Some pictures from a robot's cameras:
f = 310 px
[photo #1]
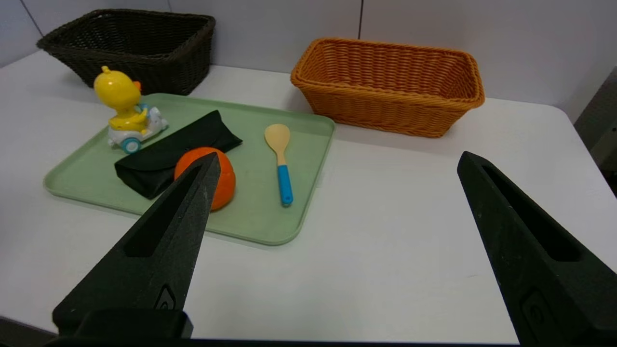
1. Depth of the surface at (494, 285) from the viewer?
It's about 0.334 metres away.
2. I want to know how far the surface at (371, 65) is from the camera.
I'd estimate 0.606 metres.
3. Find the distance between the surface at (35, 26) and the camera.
Its depth is about 0.774 metres.
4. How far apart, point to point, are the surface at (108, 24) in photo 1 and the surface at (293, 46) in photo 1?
Around 0.419 metres, point to point.
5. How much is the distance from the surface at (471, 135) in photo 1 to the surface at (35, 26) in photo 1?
~1.034 metres
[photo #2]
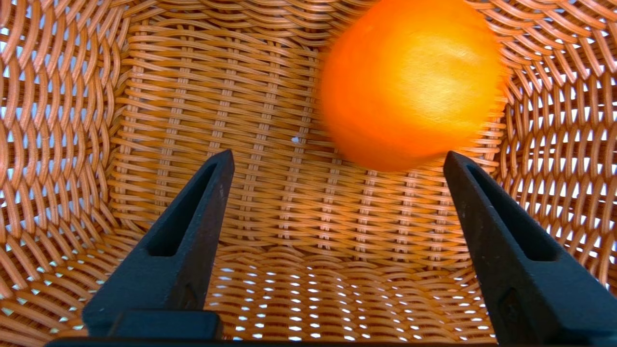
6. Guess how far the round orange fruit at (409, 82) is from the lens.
Somewhere near 0.117 metres.
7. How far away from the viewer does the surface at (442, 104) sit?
Maybe 0.119 metres.
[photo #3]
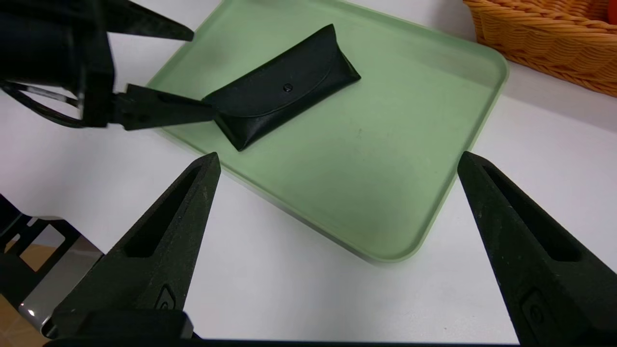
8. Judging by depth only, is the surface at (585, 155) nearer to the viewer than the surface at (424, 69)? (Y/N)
Y.
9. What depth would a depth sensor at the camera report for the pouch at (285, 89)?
The camera is 0.337 metres from the pouch at (285, 89).
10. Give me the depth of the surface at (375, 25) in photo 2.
That's 0.120 metres.
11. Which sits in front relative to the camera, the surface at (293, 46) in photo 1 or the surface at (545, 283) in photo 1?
The nearer one is the surface at (545, 283) in photo 1.
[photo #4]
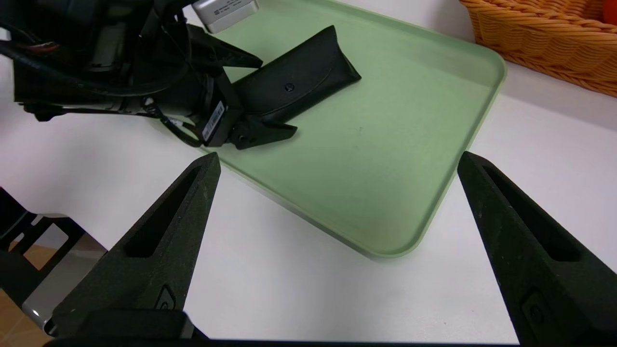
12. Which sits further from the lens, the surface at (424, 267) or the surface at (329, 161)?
It would be the surface at (329, 161).
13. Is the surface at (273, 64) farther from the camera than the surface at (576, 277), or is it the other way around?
The surface at (273, 64) is the more distant one.
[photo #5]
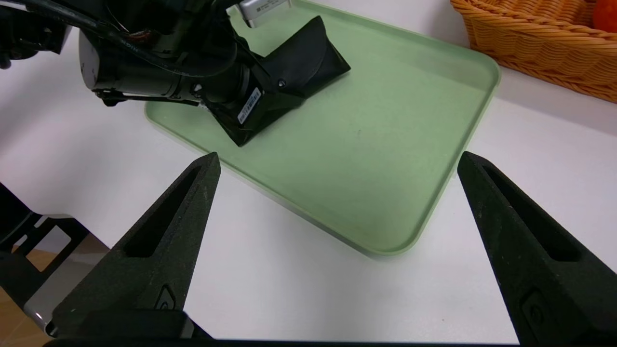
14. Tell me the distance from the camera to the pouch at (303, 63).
The pouch at (303, 63) sits about 0.362 metres away.
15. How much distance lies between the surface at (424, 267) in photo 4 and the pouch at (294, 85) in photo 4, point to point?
Best guess: 0.229 metres.
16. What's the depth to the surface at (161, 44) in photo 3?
0.450 metres or so.
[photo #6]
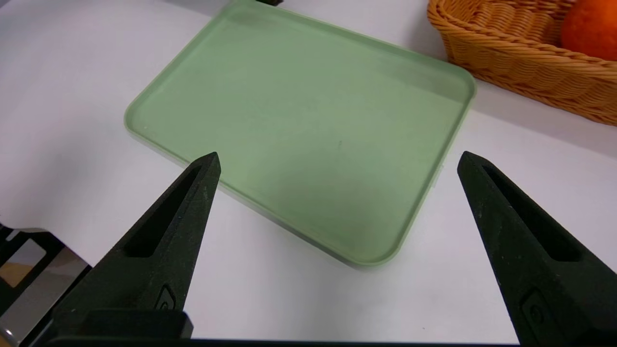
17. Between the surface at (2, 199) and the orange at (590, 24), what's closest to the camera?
Closer: the orange at (590, 24)
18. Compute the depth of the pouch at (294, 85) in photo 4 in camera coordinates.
0.345 metres or so.
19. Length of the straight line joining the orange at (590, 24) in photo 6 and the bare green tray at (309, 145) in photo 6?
About 0.316 metres, straight-line.
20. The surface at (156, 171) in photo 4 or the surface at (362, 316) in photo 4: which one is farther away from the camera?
the surface at (156, 171) in photo 4
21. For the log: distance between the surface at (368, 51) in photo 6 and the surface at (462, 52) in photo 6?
About 0.120 metres.
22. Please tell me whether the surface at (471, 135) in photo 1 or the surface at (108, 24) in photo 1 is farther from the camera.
It's the surface at (108, 24) in photo 1.
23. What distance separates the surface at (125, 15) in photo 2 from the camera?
Somewhere near 0.166 metres.
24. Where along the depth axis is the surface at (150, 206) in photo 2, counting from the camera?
Looks like 0.178 metres.
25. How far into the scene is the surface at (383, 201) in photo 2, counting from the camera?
0.190 metres.
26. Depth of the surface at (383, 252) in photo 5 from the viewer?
I'd estimate 0.295 metres.
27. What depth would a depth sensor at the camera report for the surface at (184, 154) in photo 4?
Looks like 0.375 metres.
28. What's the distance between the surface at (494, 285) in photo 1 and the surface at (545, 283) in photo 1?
Somewhere around 0.316 metres.
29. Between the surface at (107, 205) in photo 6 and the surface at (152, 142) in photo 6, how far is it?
About 0.091 metres.
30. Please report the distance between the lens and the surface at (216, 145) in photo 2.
Depth: 0.180 metres.
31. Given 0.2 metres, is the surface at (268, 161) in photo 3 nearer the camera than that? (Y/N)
N.
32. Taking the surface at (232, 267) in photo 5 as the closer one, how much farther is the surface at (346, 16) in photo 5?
0.118 metres, approximately.
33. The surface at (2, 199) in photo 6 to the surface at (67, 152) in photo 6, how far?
The distance is about 0.092 metres.
